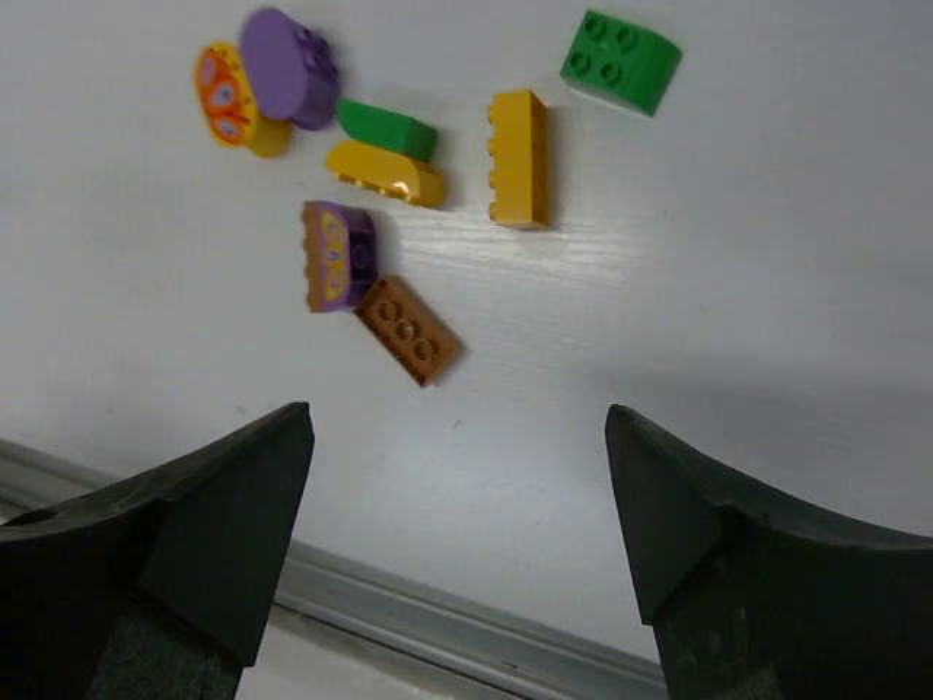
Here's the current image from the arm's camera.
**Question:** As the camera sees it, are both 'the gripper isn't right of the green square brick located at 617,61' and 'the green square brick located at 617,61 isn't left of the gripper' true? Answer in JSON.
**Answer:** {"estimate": "yes"}

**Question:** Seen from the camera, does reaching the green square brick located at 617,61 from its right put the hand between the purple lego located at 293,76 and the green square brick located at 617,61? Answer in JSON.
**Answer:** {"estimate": "no"}

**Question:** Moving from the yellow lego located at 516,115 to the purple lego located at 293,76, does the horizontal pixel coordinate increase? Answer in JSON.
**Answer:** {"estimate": "no"}

